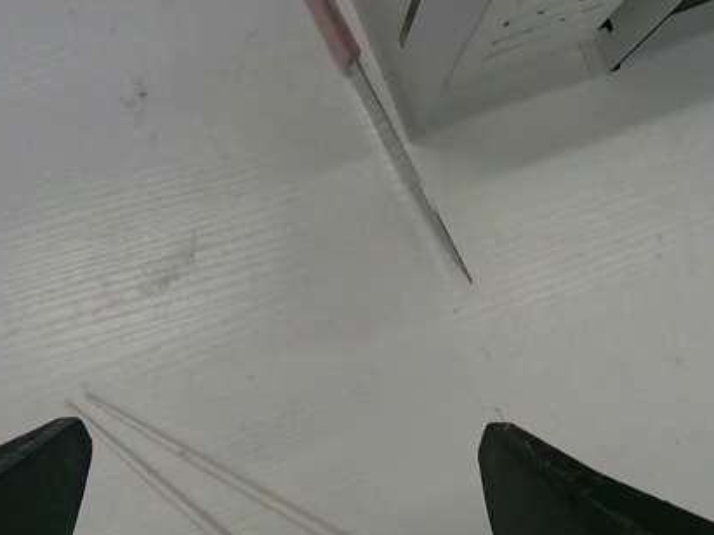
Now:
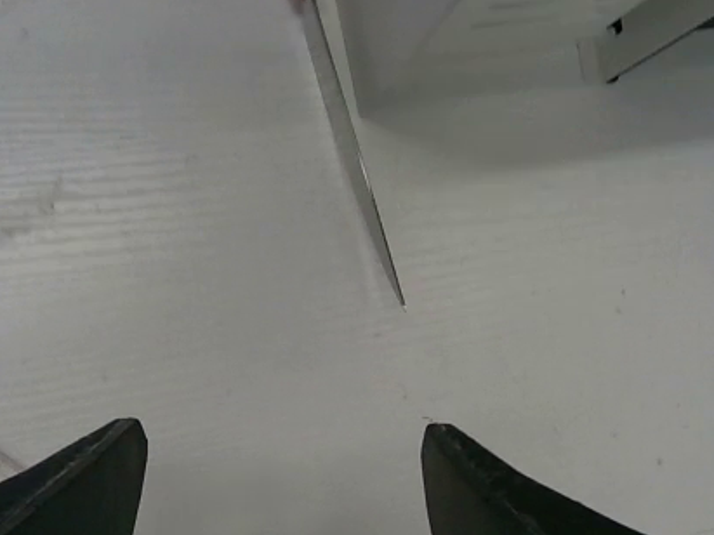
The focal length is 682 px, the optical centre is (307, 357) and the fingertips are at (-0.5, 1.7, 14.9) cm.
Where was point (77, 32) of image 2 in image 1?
[189, 127]
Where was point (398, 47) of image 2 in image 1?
[430, 85]
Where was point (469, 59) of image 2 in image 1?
[491, 79]
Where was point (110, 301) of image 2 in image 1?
[245, 319]
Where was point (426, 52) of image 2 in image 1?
[453, 84]
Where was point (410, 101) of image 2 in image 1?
[449, 122]
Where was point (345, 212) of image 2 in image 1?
[412, 219]
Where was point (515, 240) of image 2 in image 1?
[556, 214]
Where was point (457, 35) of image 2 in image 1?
[474, 66]
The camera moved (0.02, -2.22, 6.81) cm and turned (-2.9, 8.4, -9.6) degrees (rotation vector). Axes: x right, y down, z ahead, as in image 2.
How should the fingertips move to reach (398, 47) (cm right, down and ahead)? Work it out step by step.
In image 1: (430, 85)
Lens distortion: small
With the camera's turn undone = (430, 85) rotated by (2.9, -8.4, 9.6) degrees = (377, 67)
Parallax in x = 377 − 398 = -21 px
Pixels from centre = 377 − 307 = 70 px
Depth = (focal length × move right − pixels from centre × move ahead) ÷ parallax = (682 × 0.02 − 70 × 6.81) ÷ (-21) = (13.64 − 476.7) ÷ (-21) = -463.06 ÷ (-21) = 22.1 cm
Right of the camera = (x − centre x) × depth ÷ focal length = (398 − 307) × 22.1 ÷ 682 = 2.9 cm
Down from the camera = (y − centre y) × depth ÷ focal length = (47 − 357) × 22.1 ÷ 682 = -10.0 cm
From the fingertips = (right, down, depth) − fingertips = (2.9, -10.0, 22.1) − (-0.5, 1.7, 14.9) = (3.4, -11.7, 7.2) cm
Between the fingers? no
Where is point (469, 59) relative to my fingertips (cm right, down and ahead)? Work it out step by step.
In image 1: (491, 79)
Lens distortion: small
With the camera's turn undone = (491, 79) rotated by (2.9, -8.4, 9.6) degrees = (436, 74)
Parallax in x = 436 − 469 = -33 px
Pixels from centre = 436 − 307 = 129 px
Depth = (focal length × move right − pixels from centre × move ahead) ÷ parallax = (682 × 0.02 − 129 × 6.81) ÷ (-33) = (13.64 − 878.49) ÷ (-33) = -864.85 ÷ (-33) = 26.2 cm
Right of the camera ≈ 6.3 cm
Down from the camera ≈ -11.6 cm
From the fingertips = (right, down, depth) − fingertips = (6.3, -11.6, 26.2) − (-0.5, 1.7, 14.9) = (6.8, -13.3, 11.3) cm
Between the fingers? no
